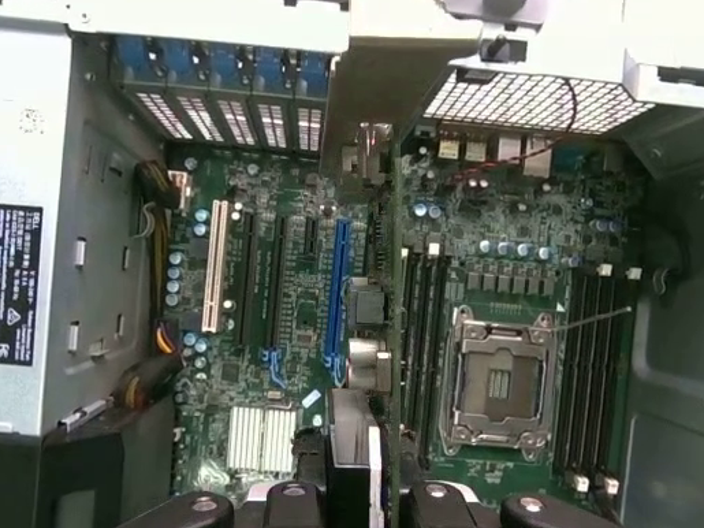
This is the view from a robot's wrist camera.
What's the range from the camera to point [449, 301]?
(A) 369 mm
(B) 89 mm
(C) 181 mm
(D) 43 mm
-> A
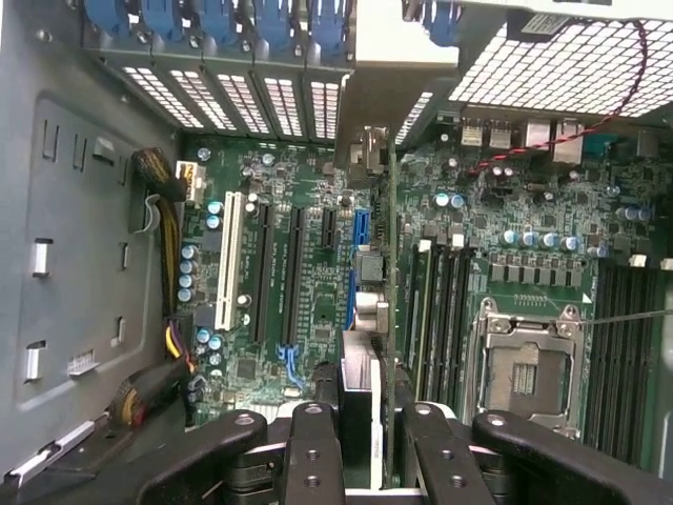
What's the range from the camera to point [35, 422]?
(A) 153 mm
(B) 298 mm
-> A
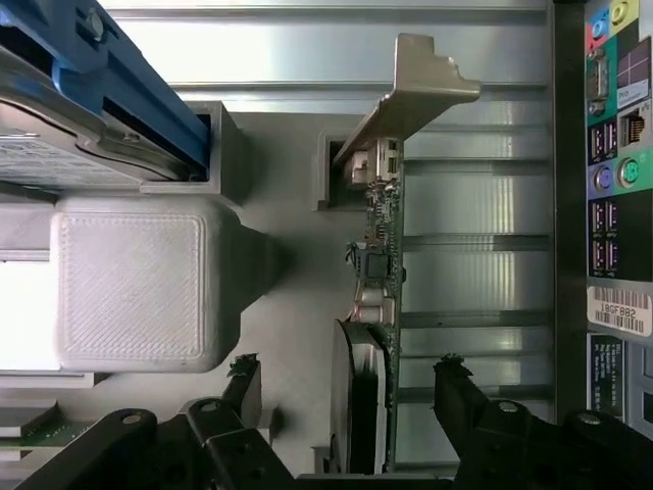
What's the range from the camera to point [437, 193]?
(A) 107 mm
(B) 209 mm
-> B
